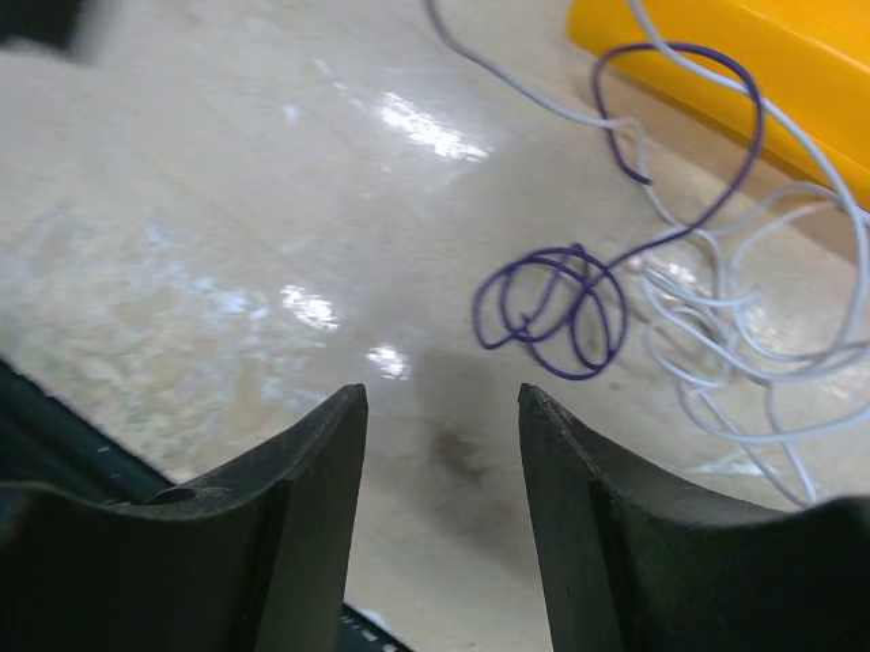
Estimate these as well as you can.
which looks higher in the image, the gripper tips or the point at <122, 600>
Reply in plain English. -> In the image, the gripper tips appear higher than the point at <122, 600>.
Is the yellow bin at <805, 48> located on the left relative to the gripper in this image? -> No
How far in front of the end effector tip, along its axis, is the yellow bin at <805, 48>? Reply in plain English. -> Measured along the approach axis, the fingertips are short of the yellow bin at <805, 48> by 50 millimetres.
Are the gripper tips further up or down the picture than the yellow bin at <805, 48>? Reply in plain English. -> The gripper tips are further down in the picture.
